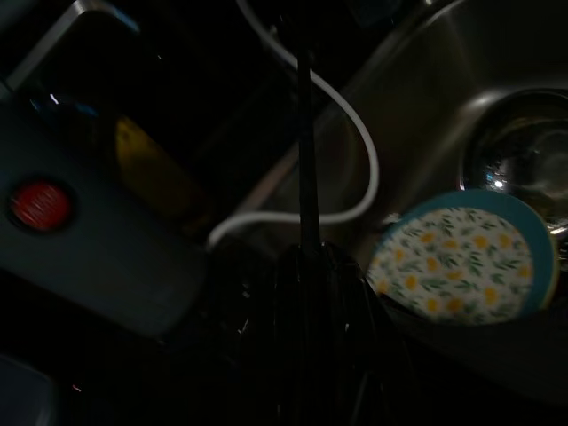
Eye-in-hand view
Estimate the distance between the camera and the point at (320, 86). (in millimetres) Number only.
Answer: 502
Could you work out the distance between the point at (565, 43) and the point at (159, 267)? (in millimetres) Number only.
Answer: 613
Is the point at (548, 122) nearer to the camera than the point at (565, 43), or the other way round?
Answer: point at (548, 122)
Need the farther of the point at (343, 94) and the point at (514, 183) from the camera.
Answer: point at (343, 94)
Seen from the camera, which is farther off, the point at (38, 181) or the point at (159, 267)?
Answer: point at (159, 267)
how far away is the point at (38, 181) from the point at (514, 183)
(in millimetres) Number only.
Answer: 484
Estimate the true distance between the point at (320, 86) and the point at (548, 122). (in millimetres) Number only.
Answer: 277
